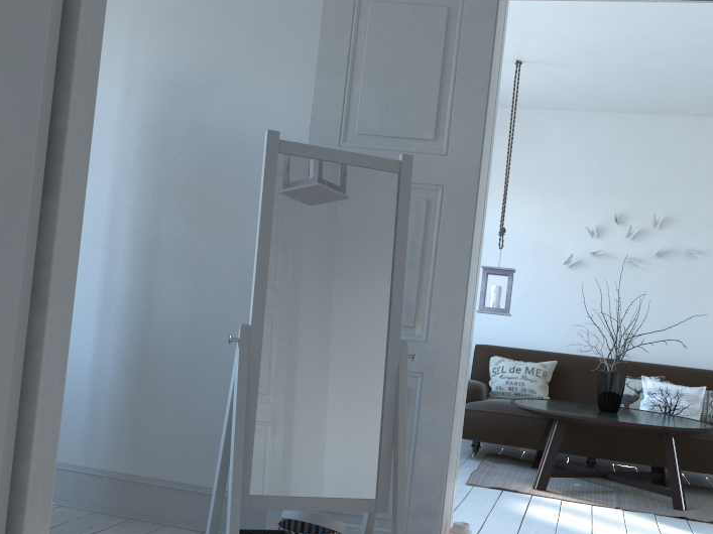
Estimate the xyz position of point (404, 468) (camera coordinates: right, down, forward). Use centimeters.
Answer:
(15, 62, 273)

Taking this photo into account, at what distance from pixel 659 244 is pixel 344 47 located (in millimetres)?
4418

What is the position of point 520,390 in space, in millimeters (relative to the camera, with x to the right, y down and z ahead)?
(1254, 942, 6786)

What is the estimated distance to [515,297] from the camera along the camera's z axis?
7364 millimetres

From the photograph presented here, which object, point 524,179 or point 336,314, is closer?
point 336,314

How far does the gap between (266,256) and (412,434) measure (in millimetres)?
1076

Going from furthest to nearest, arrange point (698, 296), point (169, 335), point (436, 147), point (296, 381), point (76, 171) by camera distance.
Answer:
point (698, 296)
point (169, 335)
point (436, 147)
point (296, 381)
point (76, 171)

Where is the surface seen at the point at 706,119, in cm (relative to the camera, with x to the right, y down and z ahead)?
(275, -116, 711)

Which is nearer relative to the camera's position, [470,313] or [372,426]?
[372,426]

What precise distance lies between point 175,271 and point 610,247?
4.42 metres

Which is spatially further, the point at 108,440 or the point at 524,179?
the point at 524,179

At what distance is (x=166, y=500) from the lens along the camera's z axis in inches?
146

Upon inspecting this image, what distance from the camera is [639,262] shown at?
714 cm

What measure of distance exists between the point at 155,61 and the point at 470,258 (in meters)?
1.61

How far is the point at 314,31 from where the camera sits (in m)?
3.73

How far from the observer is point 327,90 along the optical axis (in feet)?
11.5

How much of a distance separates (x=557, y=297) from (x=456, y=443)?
3923 millimetres

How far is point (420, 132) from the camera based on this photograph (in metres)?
3.45

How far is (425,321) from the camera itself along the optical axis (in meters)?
3.40

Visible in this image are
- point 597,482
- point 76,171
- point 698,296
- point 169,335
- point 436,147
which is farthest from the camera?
point 698,296

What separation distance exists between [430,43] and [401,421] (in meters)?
1.51

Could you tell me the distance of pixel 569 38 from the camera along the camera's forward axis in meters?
5.65

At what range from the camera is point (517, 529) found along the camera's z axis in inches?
170
